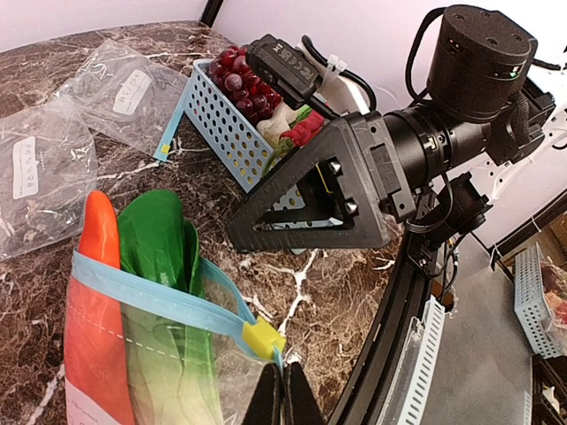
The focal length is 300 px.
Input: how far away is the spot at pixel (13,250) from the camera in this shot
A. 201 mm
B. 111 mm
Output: A.
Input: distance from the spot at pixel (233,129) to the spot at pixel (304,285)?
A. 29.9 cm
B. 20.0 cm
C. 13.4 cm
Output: B.
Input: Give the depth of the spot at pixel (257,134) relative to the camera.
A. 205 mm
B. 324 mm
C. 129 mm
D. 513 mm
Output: B.
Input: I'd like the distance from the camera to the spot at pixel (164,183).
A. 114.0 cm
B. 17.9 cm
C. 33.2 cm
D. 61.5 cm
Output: C.
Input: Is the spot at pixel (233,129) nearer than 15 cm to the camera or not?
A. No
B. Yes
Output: A.
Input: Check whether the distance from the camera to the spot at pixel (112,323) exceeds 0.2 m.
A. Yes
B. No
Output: B.
